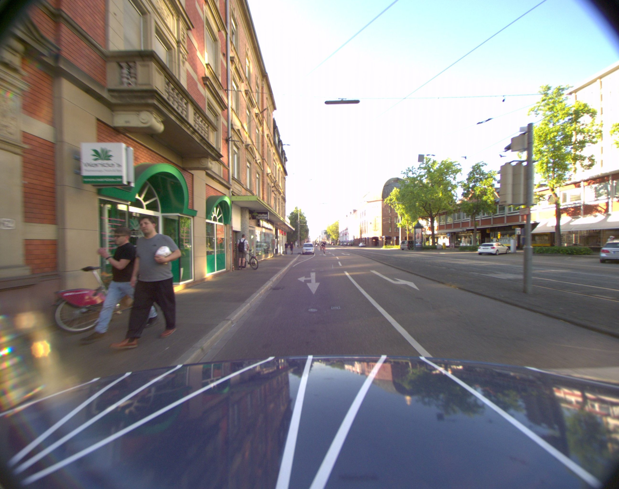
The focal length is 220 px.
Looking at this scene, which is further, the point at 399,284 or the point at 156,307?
the point at 399,284

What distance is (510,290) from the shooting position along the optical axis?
6.93 m

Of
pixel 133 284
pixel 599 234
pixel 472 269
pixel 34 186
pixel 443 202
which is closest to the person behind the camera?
pixel 133 284

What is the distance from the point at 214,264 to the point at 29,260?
6.25m

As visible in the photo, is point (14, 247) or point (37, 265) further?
point (37, 265)

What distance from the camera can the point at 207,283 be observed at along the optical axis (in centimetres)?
868

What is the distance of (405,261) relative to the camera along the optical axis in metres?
17.6

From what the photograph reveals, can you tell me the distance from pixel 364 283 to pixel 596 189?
103 ft

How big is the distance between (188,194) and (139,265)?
5.13 metres

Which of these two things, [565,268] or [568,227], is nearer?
[565,268]

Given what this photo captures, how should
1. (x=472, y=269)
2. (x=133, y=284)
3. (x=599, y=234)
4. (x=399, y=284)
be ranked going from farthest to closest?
(x=599, y=234) → (x=472, y=269) → (x=399, y=284) → (x=133, y=284)

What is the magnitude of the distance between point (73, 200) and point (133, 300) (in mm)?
2340

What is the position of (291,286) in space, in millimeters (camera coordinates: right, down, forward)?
(-763, 1558, 8577)

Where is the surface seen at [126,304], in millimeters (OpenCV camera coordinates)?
(-2652, 832, 3128)

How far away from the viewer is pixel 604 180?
2169 cm

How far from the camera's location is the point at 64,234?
366cm

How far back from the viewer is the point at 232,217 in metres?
11.8

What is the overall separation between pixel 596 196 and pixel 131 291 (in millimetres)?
37859

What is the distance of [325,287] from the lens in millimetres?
8474

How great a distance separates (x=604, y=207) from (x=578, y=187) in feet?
10.8

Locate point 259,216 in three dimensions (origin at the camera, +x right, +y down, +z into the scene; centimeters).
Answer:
(-340, -204, 1445)

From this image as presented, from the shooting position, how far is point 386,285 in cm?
835

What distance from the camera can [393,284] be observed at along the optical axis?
28.6ft
